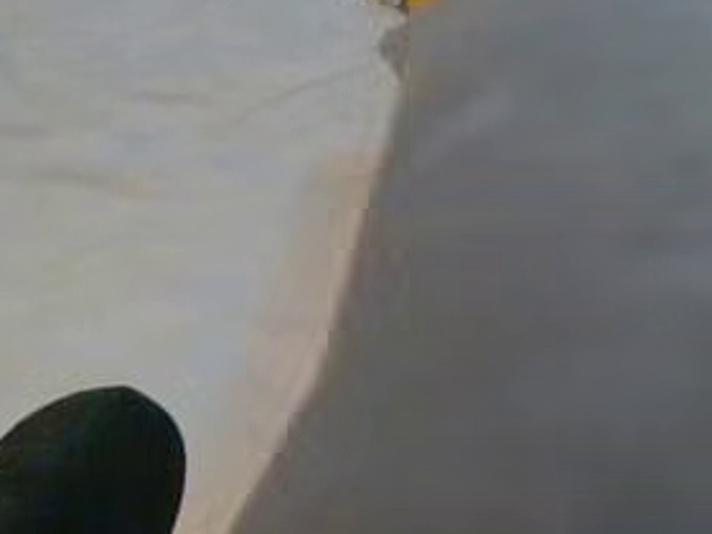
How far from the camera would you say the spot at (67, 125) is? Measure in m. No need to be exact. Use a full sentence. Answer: Looking through the camera, the spot at (67, 125) is about 0.79 m away.
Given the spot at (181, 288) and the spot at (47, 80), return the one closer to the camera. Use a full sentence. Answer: Between the spot at (181, 288) and the spot at (47, 80), the one more in the foreground is the spot at (181, 288).
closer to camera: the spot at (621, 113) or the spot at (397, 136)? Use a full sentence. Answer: Of the spot at (621, 113) and the spot at (397, 136), the shallower in depth is the spot at (621, 113).
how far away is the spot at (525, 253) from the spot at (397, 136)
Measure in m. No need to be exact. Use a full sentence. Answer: Measured point to point, the spot at (397, 136) and the spot at (525, 253) are 0.11 m apart.
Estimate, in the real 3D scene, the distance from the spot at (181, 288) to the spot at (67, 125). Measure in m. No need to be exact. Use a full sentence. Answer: As the crow flies, the spot at (181, 288) to the spot at (67, 125) is 0.27 m.
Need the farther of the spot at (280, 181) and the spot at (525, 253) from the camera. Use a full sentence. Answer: Checking the spot at (280, 181) against the spot at (525, 253), the farther from the camera turns out to be the spot at (280, 181).
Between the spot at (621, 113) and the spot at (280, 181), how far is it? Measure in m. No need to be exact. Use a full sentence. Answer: A string stretched from the spot at (280, 181) to the spot at (621, 113) would measure 0.34 m.
